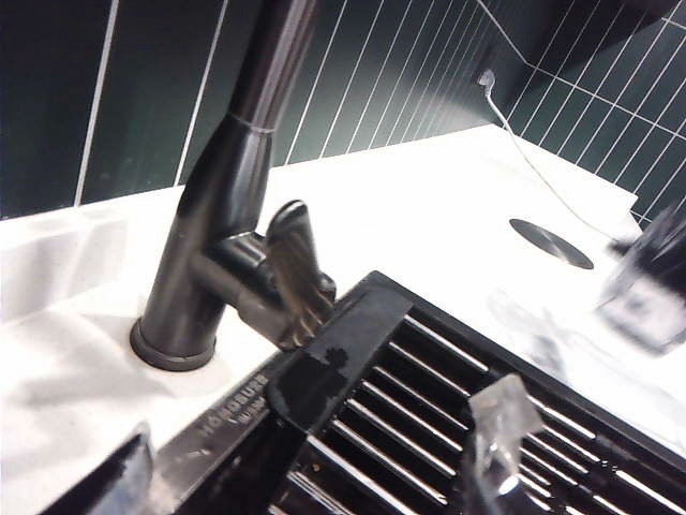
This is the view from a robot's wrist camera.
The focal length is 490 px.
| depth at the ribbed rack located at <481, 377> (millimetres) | 429 |
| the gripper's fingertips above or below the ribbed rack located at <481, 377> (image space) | below |
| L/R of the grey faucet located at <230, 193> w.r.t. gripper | left |
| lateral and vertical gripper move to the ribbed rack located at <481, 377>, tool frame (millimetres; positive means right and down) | +121, +219 |
